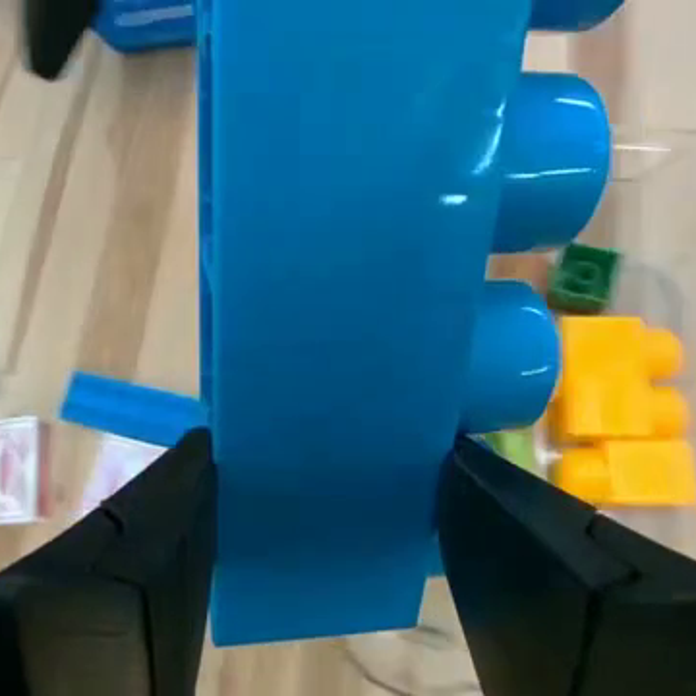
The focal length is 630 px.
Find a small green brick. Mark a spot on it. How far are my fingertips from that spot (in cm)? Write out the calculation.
Where the fingertips would meet: pixel (331, 457), depth ≈ 10.9 cm
Small green brick: pixel (584, 271), depth ≈ 35.0 cm
Forward = object depth - fingertip depth = 35.0 - 10.9 = 24.1 cm
Right of the fingertips ≈ 16.5 cm
Down from the fingertips ≈ -6.2 cm
Straight-line distance = √(forward² + right² + down²) = √(24.1² + 16.5² + (-6.2)²) = 29.9 cm
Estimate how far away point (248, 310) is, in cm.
8.4
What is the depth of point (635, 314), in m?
0.362
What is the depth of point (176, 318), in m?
0.424
